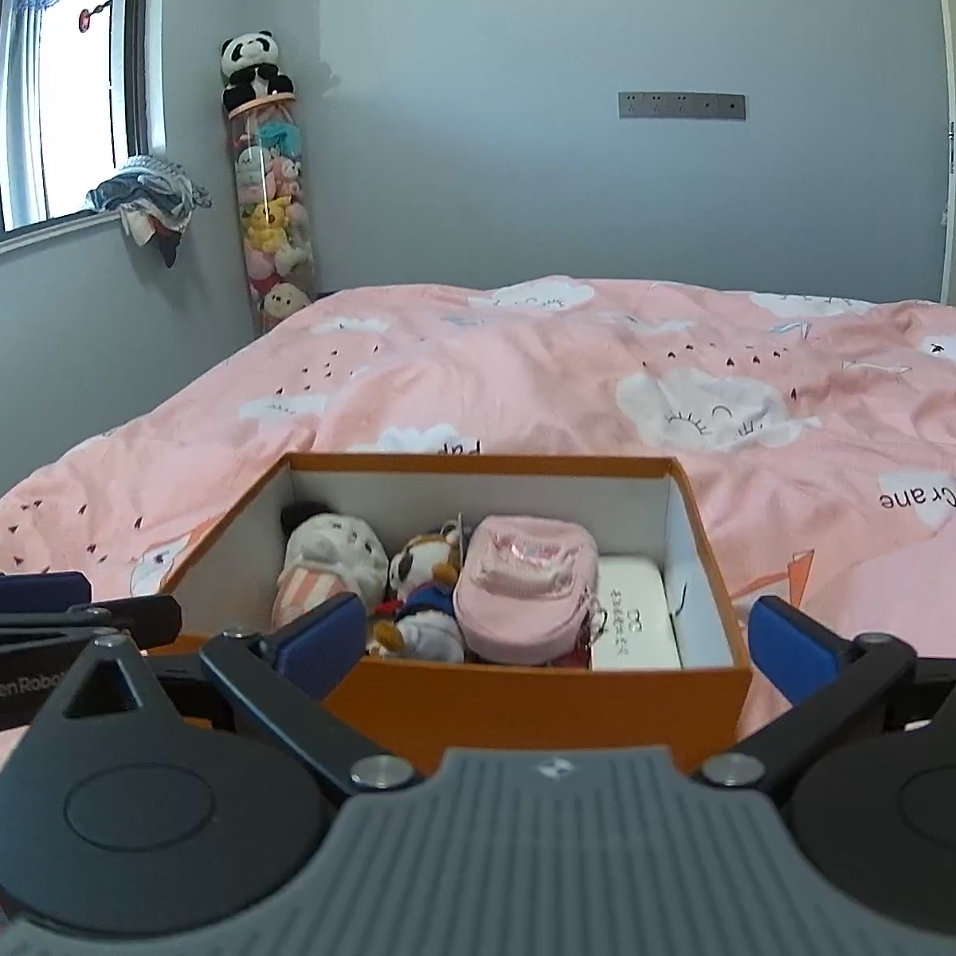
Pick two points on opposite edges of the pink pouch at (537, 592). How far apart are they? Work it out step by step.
True span ~ 8.6 cm
Endpoints: (457, 584), (594, 598)
Span in the image = sqrt((594 - 457)**2 + (598 - 584)**2) = 138 px
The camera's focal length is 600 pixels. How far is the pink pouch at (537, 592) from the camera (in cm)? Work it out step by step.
Depth = focal length * true span / span in the image = 600 * 8.6 / 138 = 37.4 cm
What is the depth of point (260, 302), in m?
1.995
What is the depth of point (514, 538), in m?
0.410
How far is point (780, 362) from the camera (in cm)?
70.8
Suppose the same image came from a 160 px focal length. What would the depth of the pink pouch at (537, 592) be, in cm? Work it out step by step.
Depth = focal length * true span / span in the image = 160 * 8.6 / 138 = 10.0 cm
